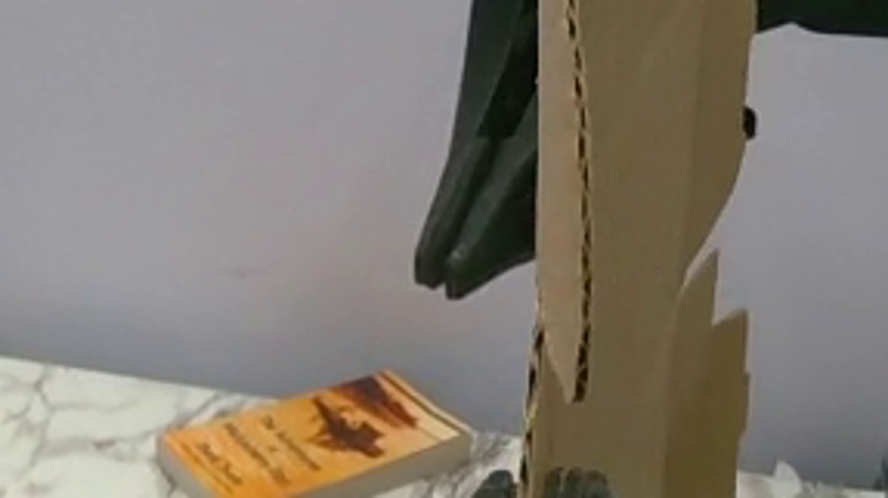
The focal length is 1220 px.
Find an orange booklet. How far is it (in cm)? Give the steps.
Pixel: (267, 468)
Opposite edges: (188, 490), (451, 417)
Apparent span = √((451 − 188)² + (490 − 417)²) = 273 px
Real span ≈ 17.9 cm
Distance from the camera = focal length × real span ÷ apparent span = 1220 × 17.9 ÷ 273 = 80.0 cm
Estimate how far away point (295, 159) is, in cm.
83.6
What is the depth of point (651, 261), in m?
0.164
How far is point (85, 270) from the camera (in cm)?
89.3
